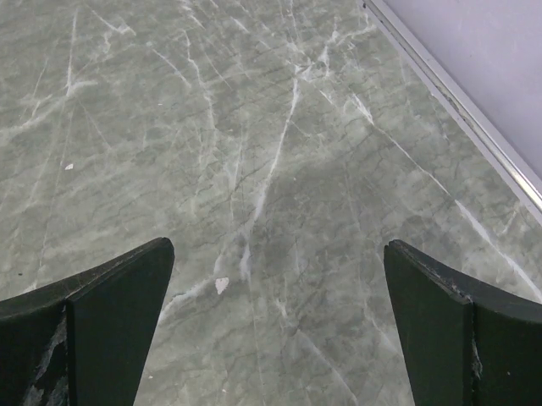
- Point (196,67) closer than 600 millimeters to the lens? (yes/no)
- yes
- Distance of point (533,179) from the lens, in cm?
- Somewhere near 23.9 centimeters.
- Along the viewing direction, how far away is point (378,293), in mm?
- 203 millimeters, roughly.
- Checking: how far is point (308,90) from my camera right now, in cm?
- 27.9 centimeters from the camera.
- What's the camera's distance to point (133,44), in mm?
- Looks like 309 millimeters.
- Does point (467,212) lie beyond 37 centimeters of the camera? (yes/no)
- no
